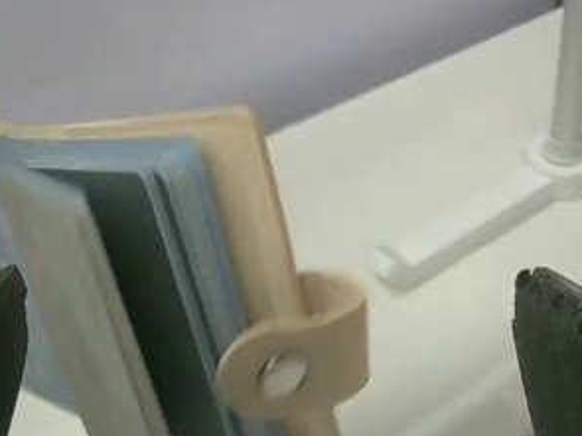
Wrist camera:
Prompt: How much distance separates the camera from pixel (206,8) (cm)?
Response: 75.6 centimetres

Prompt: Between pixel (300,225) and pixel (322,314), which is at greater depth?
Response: pixel (300,225)

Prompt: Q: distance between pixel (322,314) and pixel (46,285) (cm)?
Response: 8.5 centimetres

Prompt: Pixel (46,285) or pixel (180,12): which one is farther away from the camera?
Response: pixel (180,12)

